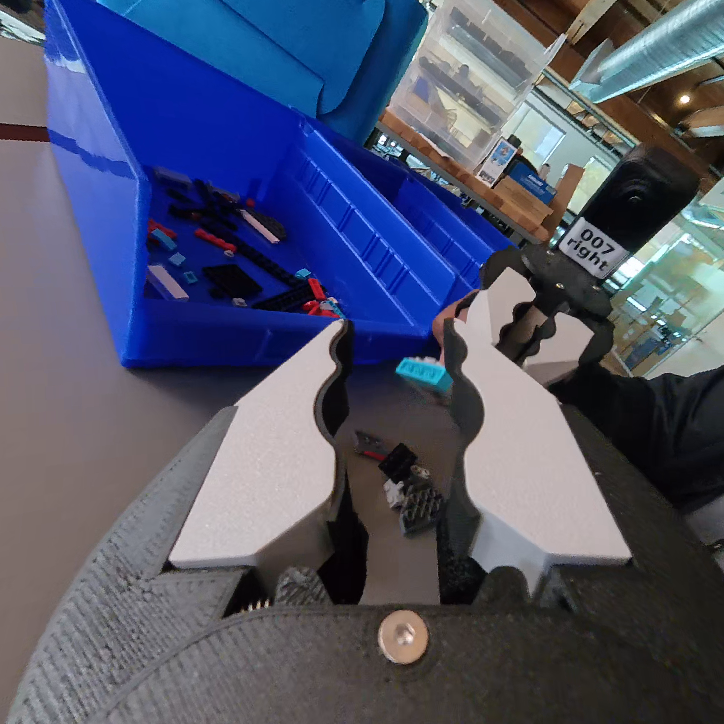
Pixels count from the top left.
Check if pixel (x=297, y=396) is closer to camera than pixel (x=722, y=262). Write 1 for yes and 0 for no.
1

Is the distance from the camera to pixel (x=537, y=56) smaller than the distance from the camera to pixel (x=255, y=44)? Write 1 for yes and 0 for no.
0

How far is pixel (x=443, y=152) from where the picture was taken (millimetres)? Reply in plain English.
The depth is 1477 mm.

